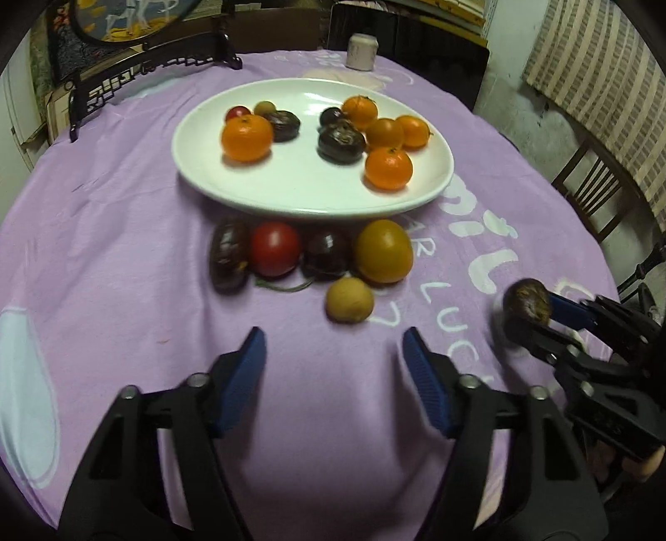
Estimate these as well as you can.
Operator: What's the distance to the small tan round longan near (349,300) from the camera position? In cm, please. No need to be exact. Use a full sentence. Answer "NOT_FOUND" if you can't see it.
Robot: The small tan round longan near (349,300) sits 13 centimetres from the camera.
Operator: Is the distance from the camera to the spot at pixel (483,169) smaller than the distance from the camera to the spot at pixel (447,111)? Answer yes or no.
Robot: yes
Operator: Find the white oval ceramic plate. Give the pixel, then the depth in cm. Answer "NOT_FOUND" if you can't see it.
Robot: (291,187), 18 centimetres
Operator: Locate a dark wrinkled date with one point. Answer "NOT_FOUND" if you can't see it.
Robot: (229,256)
